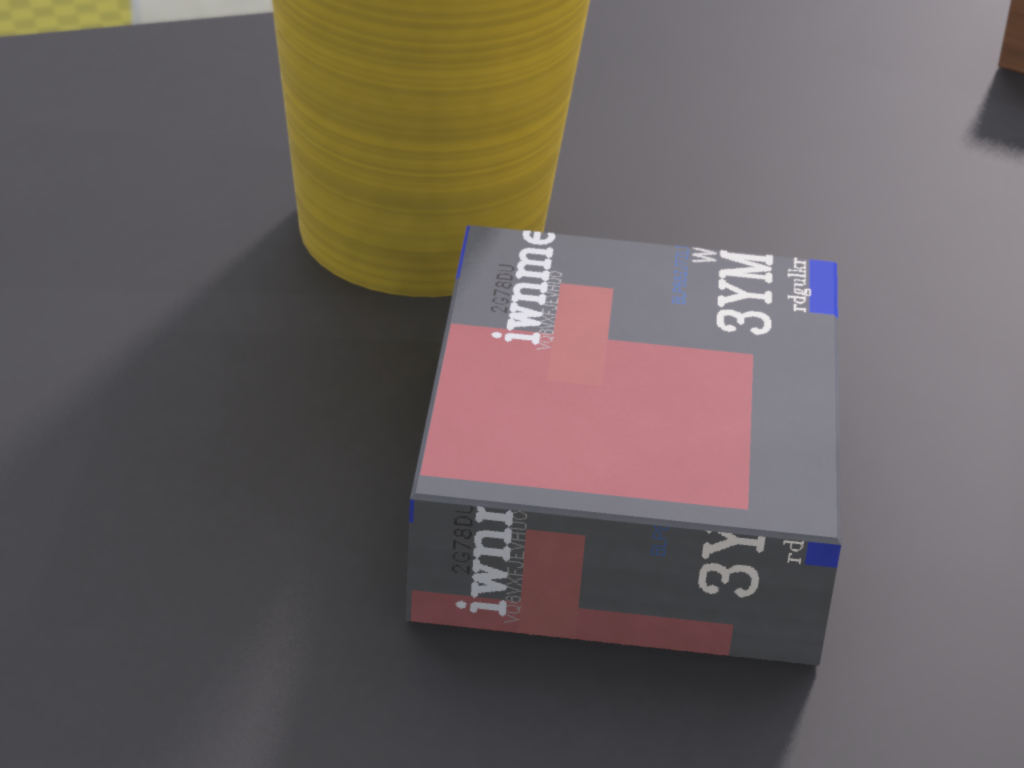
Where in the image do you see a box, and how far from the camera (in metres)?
(632, 448), 0.417 metres

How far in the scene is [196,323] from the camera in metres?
0.49

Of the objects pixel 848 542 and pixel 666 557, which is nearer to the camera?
pixel 666 557

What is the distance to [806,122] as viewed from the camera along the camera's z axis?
565 mm

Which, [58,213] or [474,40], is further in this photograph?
[58,213]

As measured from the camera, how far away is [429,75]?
1.516 ft

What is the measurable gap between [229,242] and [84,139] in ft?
0.17

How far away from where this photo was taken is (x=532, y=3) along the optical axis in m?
0.46

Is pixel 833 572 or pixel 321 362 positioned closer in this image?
pixel 833 572

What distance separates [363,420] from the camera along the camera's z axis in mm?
467

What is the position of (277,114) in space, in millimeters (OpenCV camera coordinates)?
(-54, -62, 555)

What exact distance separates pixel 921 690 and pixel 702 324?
0.08 metres

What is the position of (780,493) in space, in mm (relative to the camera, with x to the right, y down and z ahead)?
(45, 19, 410)

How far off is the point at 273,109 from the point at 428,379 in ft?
0.35

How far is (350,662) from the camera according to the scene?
1.356ft

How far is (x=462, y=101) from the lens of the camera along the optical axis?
0.47 meters

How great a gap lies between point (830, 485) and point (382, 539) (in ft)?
0.27

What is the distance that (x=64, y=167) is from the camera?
53.2 centimetres
